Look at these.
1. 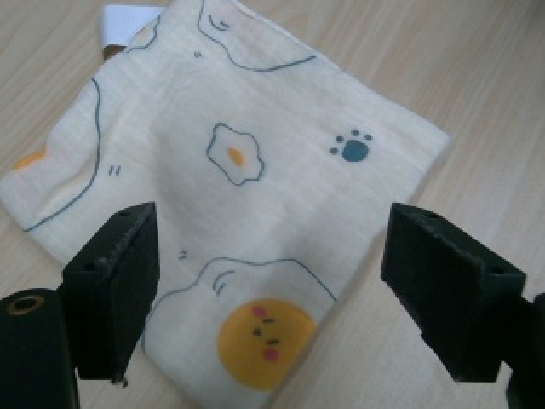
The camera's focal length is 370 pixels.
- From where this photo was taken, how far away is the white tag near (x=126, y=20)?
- 7.6 in
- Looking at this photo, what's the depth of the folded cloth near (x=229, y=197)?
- 6.0 in
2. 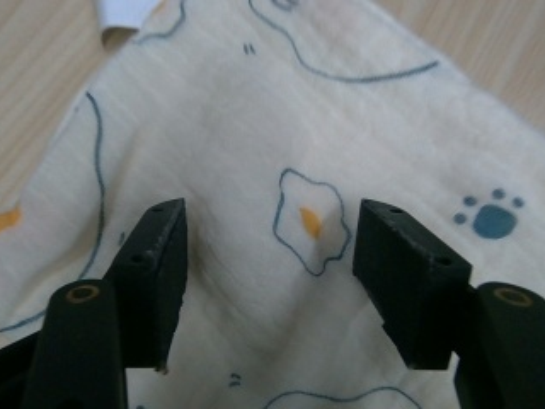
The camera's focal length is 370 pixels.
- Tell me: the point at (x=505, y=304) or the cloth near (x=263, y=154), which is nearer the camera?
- the point at (x=505, y=304)
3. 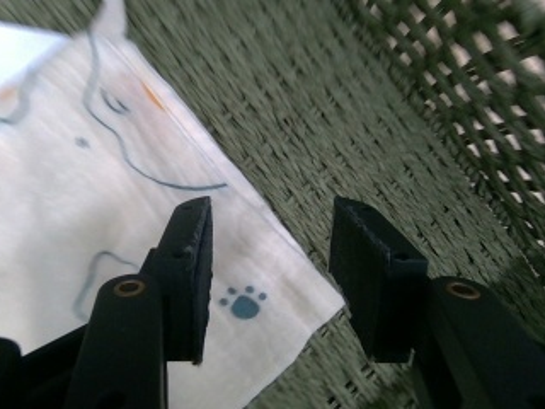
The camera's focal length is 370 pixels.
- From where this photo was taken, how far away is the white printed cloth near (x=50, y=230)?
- 5.3 in
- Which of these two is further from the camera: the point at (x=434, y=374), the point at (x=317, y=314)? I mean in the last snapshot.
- the point at (x=317, y=314)
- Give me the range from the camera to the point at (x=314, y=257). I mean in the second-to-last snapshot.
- 4.4 in
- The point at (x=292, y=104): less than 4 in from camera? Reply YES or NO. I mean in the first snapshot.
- NO
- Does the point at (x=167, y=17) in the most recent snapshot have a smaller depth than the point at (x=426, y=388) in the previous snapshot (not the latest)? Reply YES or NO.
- NO
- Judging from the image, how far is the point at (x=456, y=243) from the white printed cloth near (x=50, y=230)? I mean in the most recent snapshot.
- 7.2 in
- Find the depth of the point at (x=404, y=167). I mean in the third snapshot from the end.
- 6.3 in
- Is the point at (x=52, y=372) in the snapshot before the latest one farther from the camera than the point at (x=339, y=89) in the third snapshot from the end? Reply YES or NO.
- NO
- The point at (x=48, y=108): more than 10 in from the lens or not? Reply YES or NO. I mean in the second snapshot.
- NO
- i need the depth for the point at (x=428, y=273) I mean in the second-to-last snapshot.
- 2.7 in
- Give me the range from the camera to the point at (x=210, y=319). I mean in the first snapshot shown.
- 5.3 in
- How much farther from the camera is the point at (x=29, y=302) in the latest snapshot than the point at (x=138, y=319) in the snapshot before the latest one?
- 2.5 in
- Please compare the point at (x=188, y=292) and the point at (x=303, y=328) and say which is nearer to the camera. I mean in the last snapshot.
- the point at (x=188, y=292)
